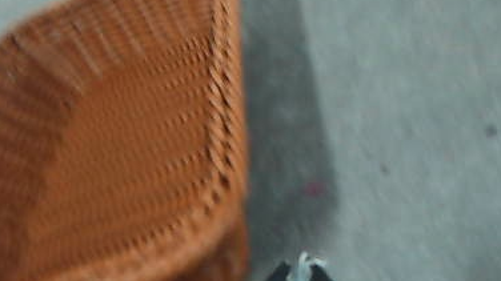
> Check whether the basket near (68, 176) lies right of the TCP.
no
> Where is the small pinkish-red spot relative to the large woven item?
To the right of it
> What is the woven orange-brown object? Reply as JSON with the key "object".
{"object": "basket"}
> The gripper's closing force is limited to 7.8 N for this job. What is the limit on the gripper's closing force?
The gripper's closing force is limited to 7.8 N.
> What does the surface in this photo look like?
Plain, grey and slightly speckled
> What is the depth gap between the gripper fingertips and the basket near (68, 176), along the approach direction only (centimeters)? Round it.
The basket near (68, 176) is 24 centimeters ahead.
